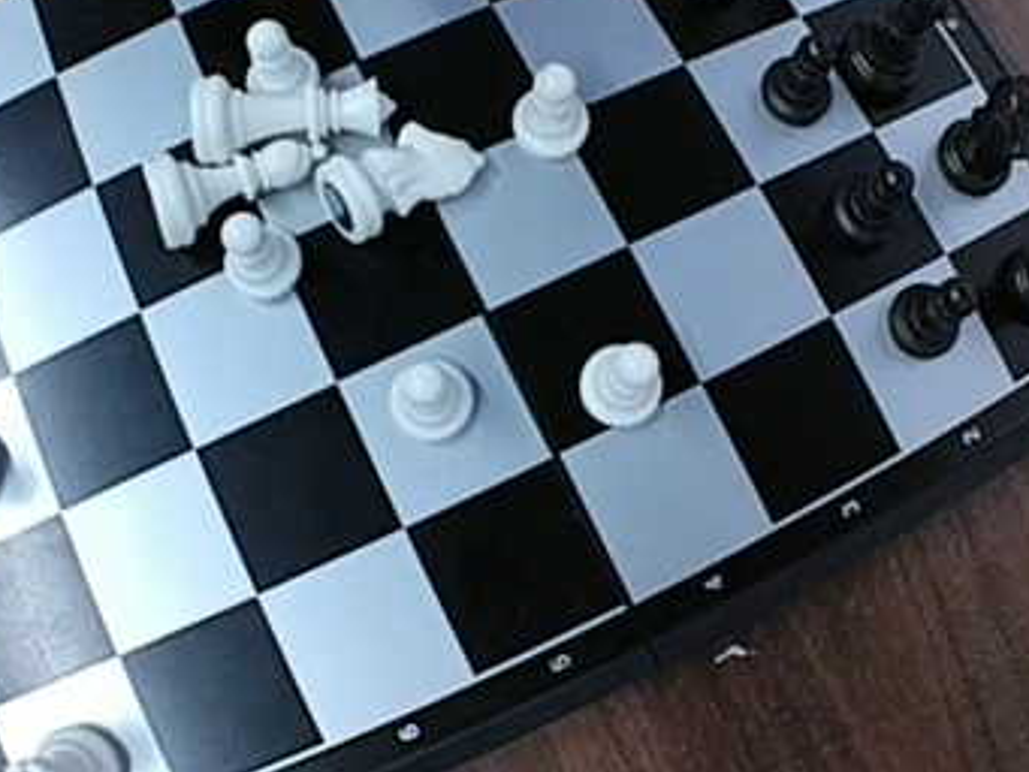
Side to side, the width of the small white pawn at <626, 372> is about 1.6 centimetres.
